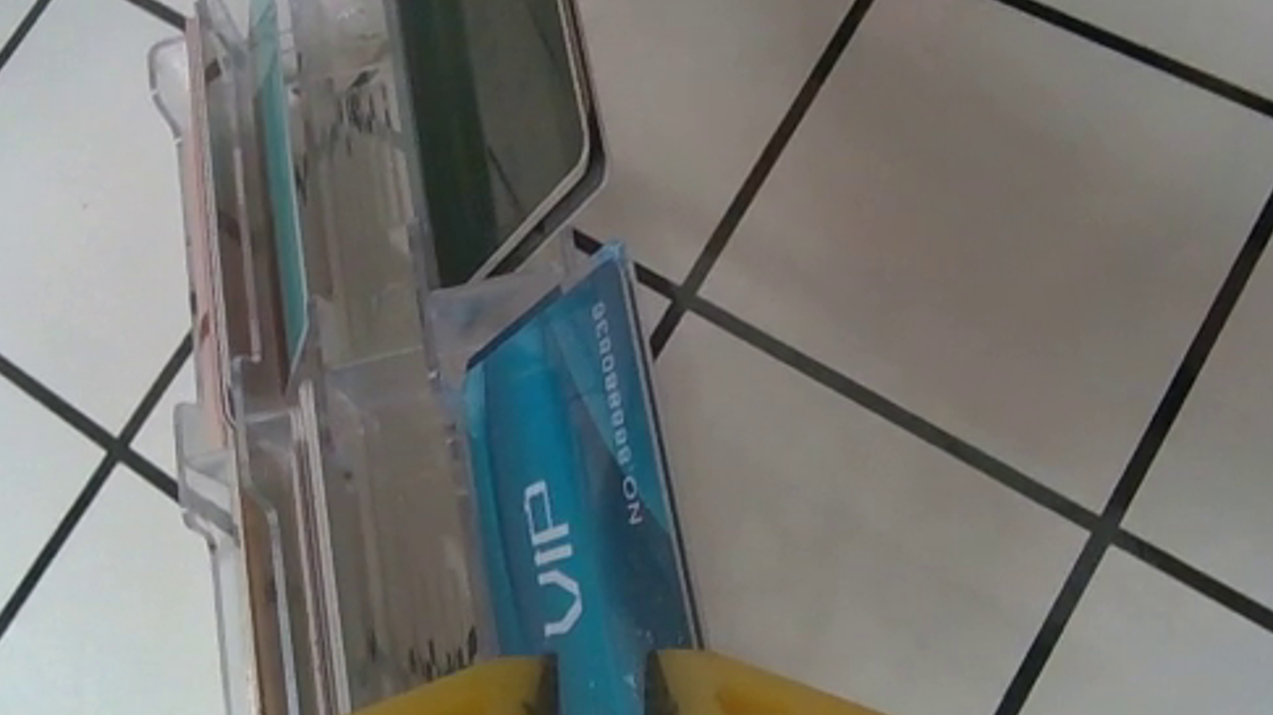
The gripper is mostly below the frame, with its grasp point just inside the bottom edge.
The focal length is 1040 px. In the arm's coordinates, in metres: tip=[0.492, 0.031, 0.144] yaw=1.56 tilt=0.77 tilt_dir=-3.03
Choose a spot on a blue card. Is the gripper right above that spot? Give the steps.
Blue card: pixel (577, 477)
Spot straight below the gripper: (636, 695)
Error right in the image ≈ -0.006 m
Error up in the image ≈ 0.026 m
Image right, in the arm's axes = (cos(yaw), sin(yaw)) = (cos(1.56), sin(1.56)) = (0.011, 1.000)
Image up, in the arm's axes = (-sin(yaw), cos(yaw)) = (-1.000, 0.011)
Move = error right × image right + error up × image up = -0.006 × (0.011, 1.000) + 0.026 × (-1.000, 0.011) = (-0.026, -0.006) m
Goal = tip + move = (0.492, 0.031) + (-0.026, -0.006) = (0.466, 0.025) m
Length of the move = √((-0.026)² + (-0.006)²) = 0.027 m
Lined up (within 0.02 m)? 0.027 ≥ 0.02, so no
